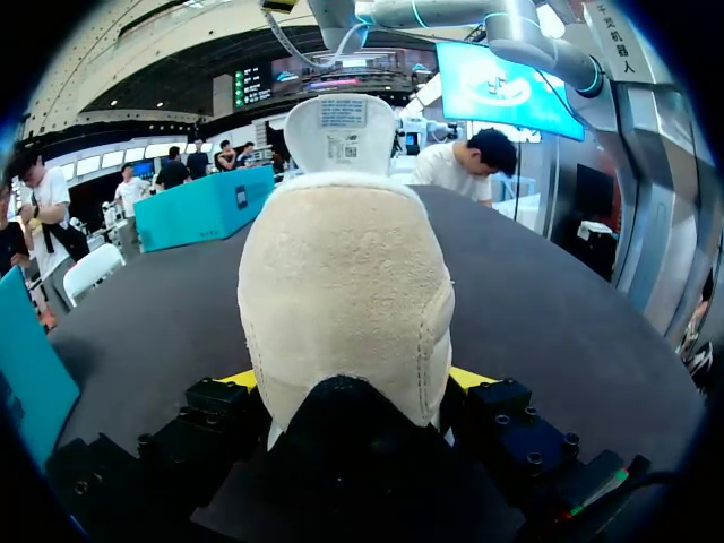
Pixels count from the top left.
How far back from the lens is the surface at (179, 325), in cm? 19.4
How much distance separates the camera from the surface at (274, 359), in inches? 2.8
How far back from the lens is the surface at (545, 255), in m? 0.294
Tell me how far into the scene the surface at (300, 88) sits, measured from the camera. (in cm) 469.6
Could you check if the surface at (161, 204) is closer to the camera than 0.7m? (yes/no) yes
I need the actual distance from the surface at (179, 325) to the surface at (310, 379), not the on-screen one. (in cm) 21.4
